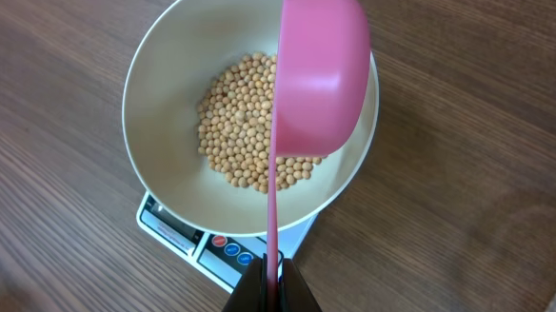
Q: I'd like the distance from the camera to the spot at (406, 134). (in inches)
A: ~10.4 inches
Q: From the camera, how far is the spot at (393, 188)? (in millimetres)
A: ~263 millimetres
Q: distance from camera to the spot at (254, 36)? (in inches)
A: ~9.3 inches
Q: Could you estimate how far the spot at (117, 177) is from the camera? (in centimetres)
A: ~32.6 centimetres
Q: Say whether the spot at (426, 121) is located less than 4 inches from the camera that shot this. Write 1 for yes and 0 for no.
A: 0
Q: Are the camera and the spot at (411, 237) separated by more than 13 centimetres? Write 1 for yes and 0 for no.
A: 1
